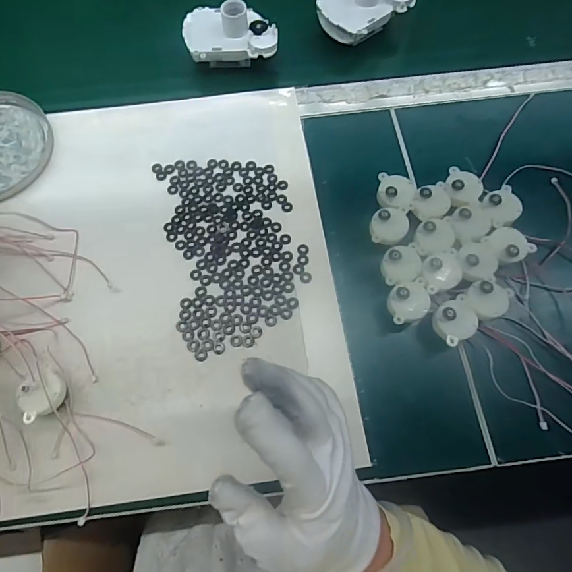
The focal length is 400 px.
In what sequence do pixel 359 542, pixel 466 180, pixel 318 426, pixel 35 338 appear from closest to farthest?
pixel 318 426 → pixel 359 542 → pixel 35 338 → pixel 466 180

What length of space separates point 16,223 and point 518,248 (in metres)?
0.452

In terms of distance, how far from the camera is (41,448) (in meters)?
0.304

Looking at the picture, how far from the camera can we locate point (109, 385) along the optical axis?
0.324 meters

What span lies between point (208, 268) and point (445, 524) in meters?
1.247

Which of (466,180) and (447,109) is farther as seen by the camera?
(447,109)

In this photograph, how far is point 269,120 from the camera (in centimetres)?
41.2

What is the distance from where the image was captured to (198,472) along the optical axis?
1.011 feet

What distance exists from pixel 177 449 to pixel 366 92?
0.397 meters

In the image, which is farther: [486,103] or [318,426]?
[486,103]

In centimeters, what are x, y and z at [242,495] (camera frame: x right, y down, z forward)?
(-2.4, 11.2, 21.7)

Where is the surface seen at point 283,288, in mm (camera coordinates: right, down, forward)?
(-3, 1, 357)

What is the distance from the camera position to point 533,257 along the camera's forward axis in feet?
1.220

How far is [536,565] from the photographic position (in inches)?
43.01

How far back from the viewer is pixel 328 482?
229 millimetres

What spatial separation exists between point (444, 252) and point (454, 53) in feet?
2.820

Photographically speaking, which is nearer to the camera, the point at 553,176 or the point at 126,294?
the point at 126,294

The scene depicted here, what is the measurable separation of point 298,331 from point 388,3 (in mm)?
373

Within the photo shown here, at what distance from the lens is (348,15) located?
1.393ft

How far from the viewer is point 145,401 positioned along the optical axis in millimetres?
320

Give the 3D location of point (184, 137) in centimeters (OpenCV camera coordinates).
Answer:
(-10.7, -15.6, 40.2)

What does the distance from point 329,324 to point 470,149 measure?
0.785 feet

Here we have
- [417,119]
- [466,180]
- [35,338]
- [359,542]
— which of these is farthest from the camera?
[417,119]
